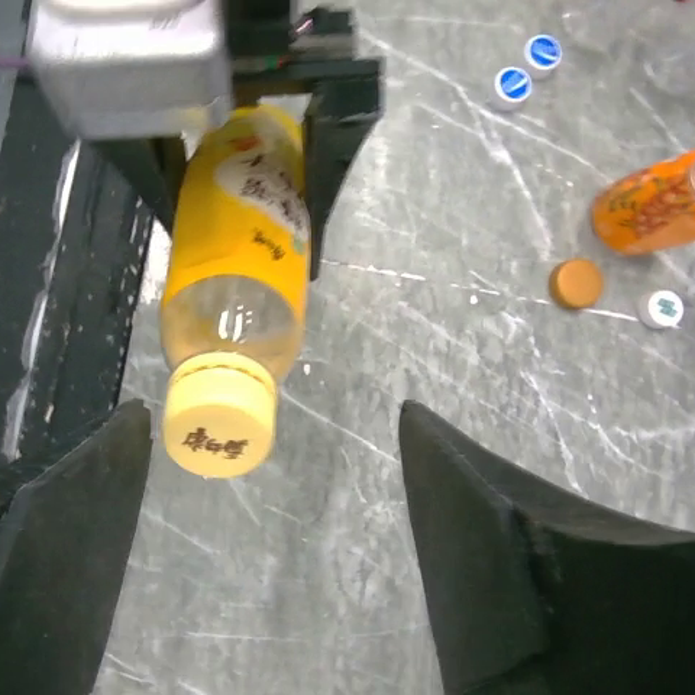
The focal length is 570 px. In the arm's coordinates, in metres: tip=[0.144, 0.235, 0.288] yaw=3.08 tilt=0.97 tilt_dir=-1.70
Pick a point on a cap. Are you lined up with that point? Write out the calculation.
Cap: pixel (219, 409)
Where the gripper would land if lowered vertically: (272, 415)
Gap right in the image: about -0.013 m
Gap up in the image: about 0.001 m
Image right, in the arm's axes = (cos(yaw), sin(yaw)) = (cos(3.08), sin(3.08)) = (-0.998, 0.062)
Image up, in the arm's axes = (-sin(yaw), cos(yaw)) = (-0.062, -0.998)
Move = gap right * image right + gap up * image up = -0.013 * (-0.998, 0.062) + 0.001 * (-0.062, -0.998) = (0.013, -0.002) m
Goal = tip + move = (0.144, 0.235) + (0.013, -0.002) = (0.157, 0.233) m
Length of the move = sqrt(0.013^2 + (-0.002)^2) = 0.013 m
Lined up (within 0.02 m)? 0.013 < 0.02, so yes
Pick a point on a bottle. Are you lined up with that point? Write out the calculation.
Bottle: pixel (235, 290)
Where the gripper would land if lowered vertically: (272, 415)
Gap right in the image: about -0.010 m
Gap up in the image: about 0.036 m
Image right, in the arm's axes = (cos(yaw), sin(yaw)) = (cos(3.08), sin(3.08)) = (-0.998, 0.062)
Image up, in the arm's axes = (-sin(yaw), cos(yaw)) = (-0.062, -0.998)
Move = gap right * image right + gap up * image up = -0.010 * (-0.998, 0.062) + 0.036 * (-0.062, -0.998) = (0.008, -0.037) m
Goal = tip + move = (0.144, 0.235) + (0.008, -0.037) = (0.152, 0.198) m
Length of the move = sqrt(0.008^2 + (-0.037)^2) = 0.038 m
Lined up (within 0.02 m)? 0.038 >= 0.02, so no
